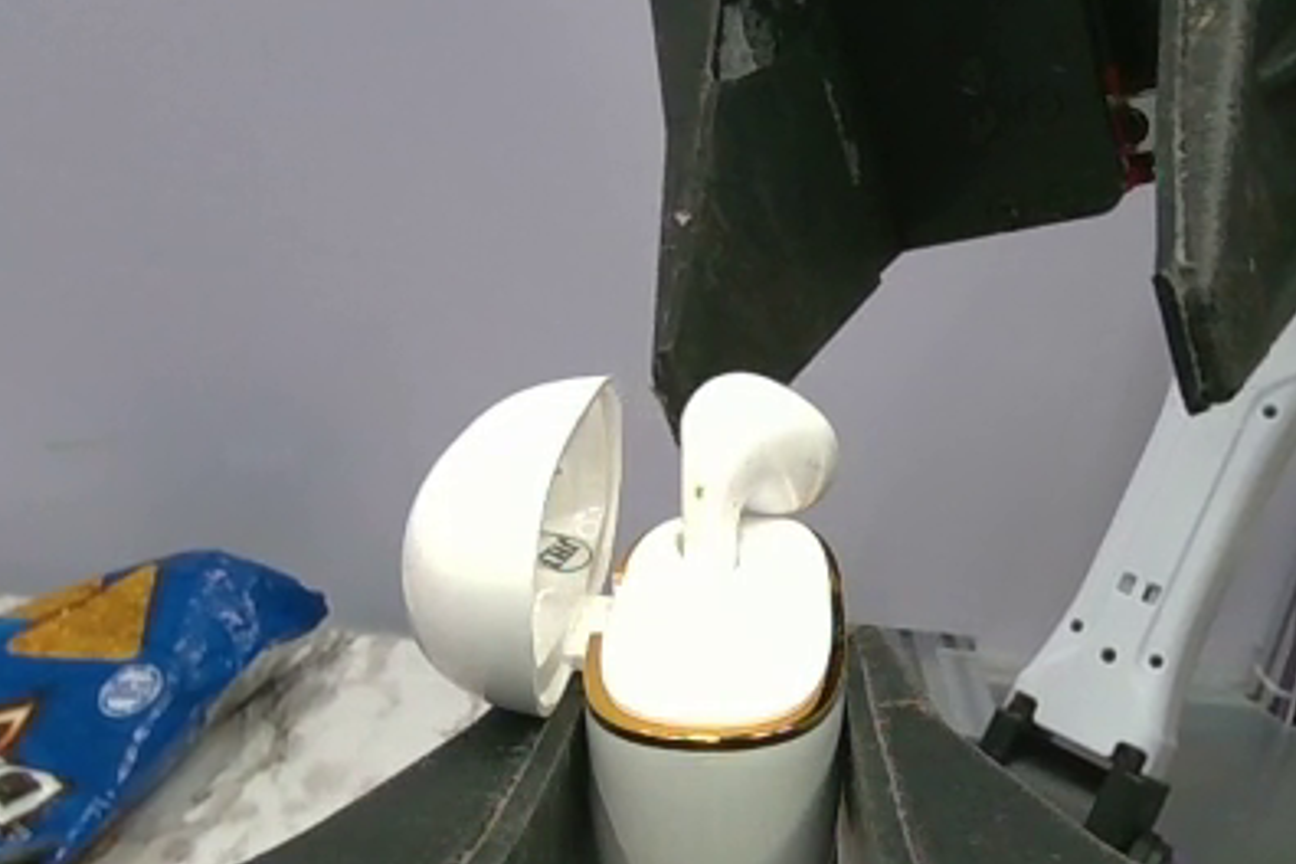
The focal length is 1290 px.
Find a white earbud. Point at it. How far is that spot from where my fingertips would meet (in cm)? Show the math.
Where the fingertips would meet: at (726, 658), depth ≈ 14.9 cm
White earbud: at (744, 456), depth ≈ 13.7 cm
Ahead = object depth - fingertip depth = 13.7 - 14.9 = -1.2 cm
Right of the fingertips ≈ 0.2 cm
Down from the fingertips ≈ -2.3 cm
Straight-line distance = sqrt(ahead^2 + right^2 + down^2) = sqrt((-1.2)^2 + 0.2^2 + (-2.3)^2) = 2.6 cm
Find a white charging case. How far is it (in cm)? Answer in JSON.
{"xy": [711, 744], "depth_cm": 10.1}
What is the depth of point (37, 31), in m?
0.658
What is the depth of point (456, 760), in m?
0.102
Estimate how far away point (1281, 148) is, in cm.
13.9
